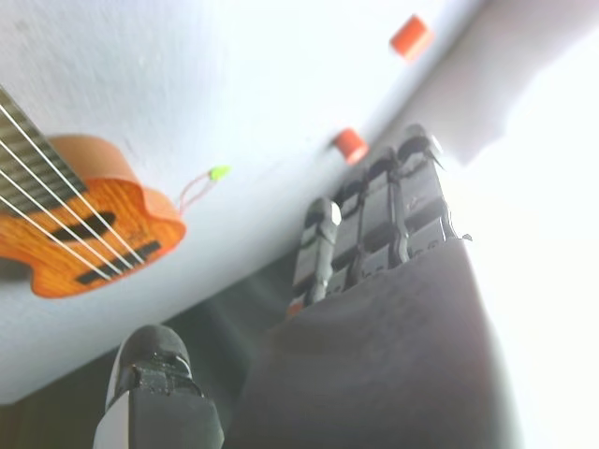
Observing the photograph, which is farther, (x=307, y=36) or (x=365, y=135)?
(x=365, y=135)

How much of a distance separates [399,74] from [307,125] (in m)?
0.107

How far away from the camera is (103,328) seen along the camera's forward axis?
1.420ft

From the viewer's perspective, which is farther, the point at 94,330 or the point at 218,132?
the point at 94,330

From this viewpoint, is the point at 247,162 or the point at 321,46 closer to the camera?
the point at 321,46

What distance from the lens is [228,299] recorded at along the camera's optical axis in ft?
2.107

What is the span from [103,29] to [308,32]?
112 millimetres

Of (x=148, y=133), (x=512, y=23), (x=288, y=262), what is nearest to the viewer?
(x=148, y=133)

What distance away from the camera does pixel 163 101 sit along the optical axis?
170 mm

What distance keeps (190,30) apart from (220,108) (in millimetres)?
57

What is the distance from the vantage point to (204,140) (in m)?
0.218

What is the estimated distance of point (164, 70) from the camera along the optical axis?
0.154 m

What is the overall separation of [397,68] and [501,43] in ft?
0.317

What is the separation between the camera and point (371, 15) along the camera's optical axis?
0.205 m

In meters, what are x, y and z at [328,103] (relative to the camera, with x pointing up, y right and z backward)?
(0.115, 0.010, -0.269)

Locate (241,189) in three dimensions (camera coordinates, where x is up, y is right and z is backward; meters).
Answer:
(0.045, -0.079, -0.318)

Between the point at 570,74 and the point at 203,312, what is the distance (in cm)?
64.5

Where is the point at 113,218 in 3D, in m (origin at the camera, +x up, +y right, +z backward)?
(0.008, -0.119, -0.177)

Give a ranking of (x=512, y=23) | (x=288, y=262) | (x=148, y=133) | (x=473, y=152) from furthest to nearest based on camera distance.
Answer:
(x=288, y=262), (x=473, y=152), (x=512, y=23), (x=148, y=133)

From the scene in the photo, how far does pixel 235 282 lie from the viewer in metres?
0.658

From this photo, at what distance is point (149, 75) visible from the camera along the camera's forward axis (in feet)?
0.497

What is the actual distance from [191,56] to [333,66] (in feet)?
0.371

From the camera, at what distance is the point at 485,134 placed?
33.8cm
